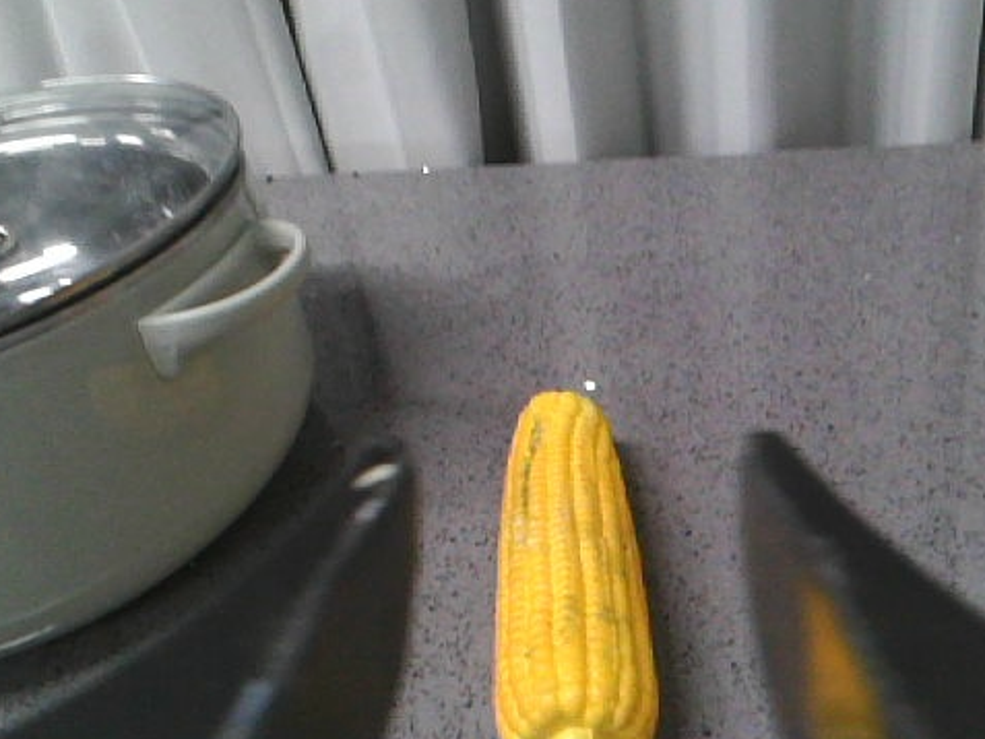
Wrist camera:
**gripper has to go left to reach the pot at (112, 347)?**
yes

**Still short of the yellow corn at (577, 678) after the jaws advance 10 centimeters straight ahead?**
yes

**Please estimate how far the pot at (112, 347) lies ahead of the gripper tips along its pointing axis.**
about 0.206 meters

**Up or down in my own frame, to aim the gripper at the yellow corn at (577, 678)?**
down

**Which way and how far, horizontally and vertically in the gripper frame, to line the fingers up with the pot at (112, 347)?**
left 0.152 meters; down 0.085 meters

